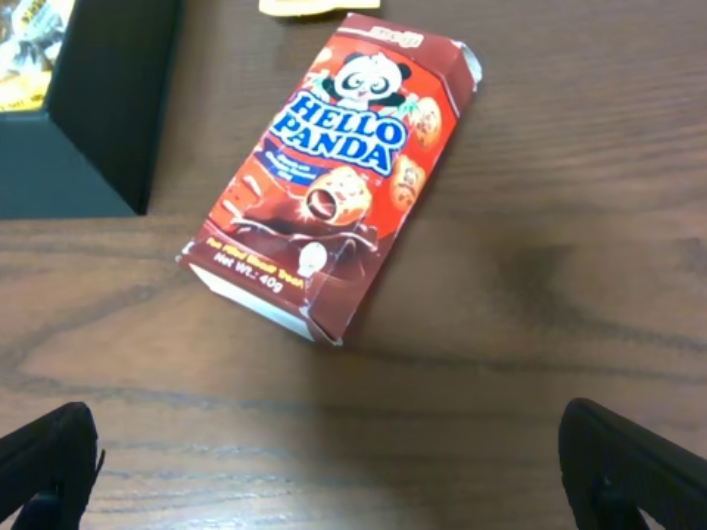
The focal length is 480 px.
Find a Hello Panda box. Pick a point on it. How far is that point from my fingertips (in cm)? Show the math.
Where the fingertips would meet: at (318, 438), depth ≈ 9.5 cm
Hello Panda box: at (332, 170), depth ≈ 18.7 cm
Ahead = object depth - fingertip depth = 18.7 - 9.5 = 9.2 cm
Right of the fingertips ≈ 0.5 cm
Down from the fingertips ≈ -7.1 cm
Distance = sqrt(ahead^2 + right^2 + down^2) = sqrt(9.2^2 + 0.5^2 + (-7.1)^2) = 11.6 cm
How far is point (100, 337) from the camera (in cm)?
21.5
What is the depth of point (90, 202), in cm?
22.4
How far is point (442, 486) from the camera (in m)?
0.18
